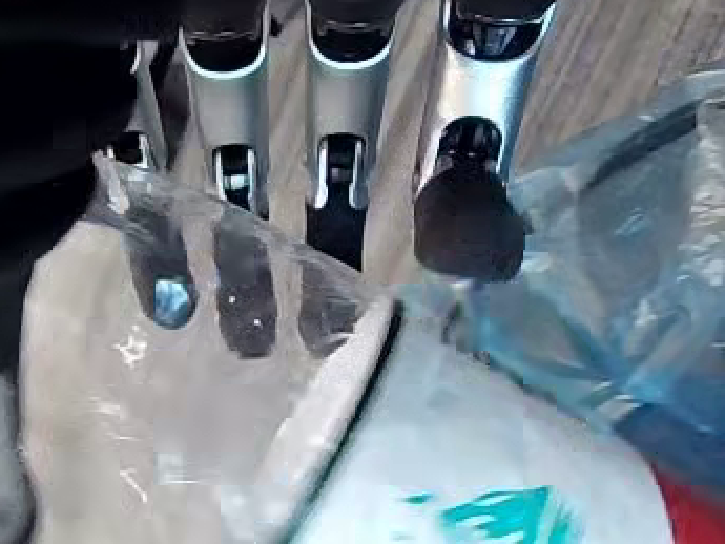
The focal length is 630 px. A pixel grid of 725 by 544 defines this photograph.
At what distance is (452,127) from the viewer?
13.1 cm

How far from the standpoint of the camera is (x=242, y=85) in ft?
0.469

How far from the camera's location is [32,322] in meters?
0.082

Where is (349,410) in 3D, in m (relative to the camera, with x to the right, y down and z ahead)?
(-0.002, 0.018, 0.083)

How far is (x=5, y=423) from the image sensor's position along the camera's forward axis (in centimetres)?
6.8

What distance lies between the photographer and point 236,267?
94 millimetres

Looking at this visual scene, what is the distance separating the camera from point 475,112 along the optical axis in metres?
0.128

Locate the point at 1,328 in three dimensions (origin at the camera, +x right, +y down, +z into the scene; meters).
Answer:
(-0.036, 0.006, 0.058)

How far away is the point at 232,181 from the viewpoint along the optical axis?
0.160 meters

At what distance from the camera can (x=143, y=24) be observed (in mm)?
54

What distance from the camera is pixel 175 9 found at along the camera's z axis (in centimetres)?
5.7

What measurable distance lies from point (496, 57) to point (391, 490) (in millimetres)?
78

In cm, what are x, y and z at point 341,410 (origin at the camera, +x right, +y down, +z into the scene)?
(-0.3, 1.8, 8.3)
